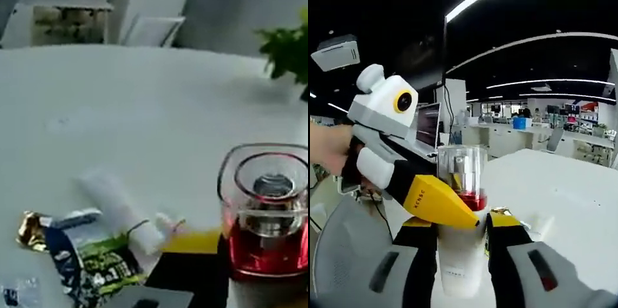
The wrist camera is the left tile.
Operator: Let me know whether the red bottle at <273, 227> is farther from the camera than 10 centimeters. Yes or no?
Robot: No.
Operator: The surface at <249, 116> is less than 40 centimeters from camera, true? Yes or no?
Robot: No.
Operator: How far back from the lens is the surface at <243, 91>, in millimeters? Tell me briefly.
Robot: The surface at <243, 91> lies at roughly 886 millimeters from the camera.
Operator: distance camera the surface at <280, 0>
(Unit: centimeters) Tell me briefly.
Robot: The surface at <280, 0> has a depth from the camera of 199.3 centimeters.
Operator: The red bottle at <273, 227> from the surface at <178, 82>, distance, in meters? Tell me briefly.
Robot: The red bottle at <273, 227> and the surface at <178, 82> sit about 0.818 meters from each other.
